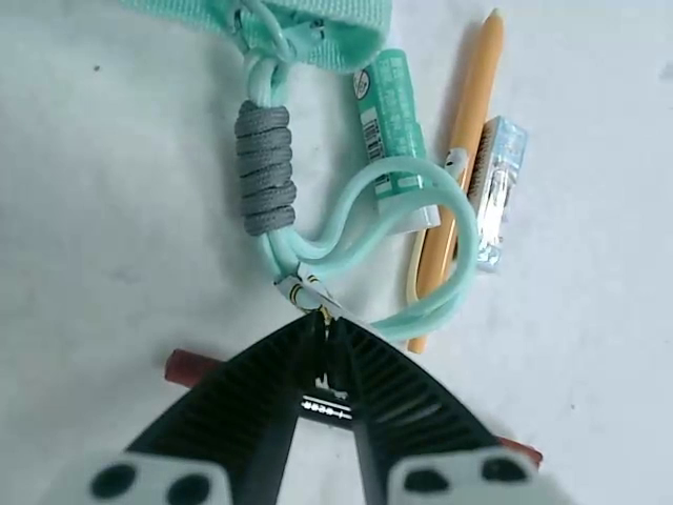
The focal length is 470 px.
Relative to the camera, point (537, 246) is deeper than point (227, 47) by 5.5 centimeters.
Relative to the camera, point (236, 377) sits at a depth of 10.1 centimeters.
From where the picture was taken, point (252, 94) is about 12.6 centimeters away.
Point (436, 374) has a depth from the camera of 17.3 centimeters.
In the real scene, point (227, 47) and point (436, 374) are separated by 13.1 centimeters, point to point.
